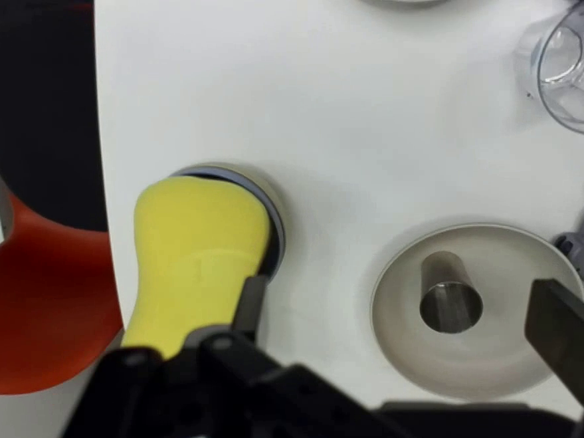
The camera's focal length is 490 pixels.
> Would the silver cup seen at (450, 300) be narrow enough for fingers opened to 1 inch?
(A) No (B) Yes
A
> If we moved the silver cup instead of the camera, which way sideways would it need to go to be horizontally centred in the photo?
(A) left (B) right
A
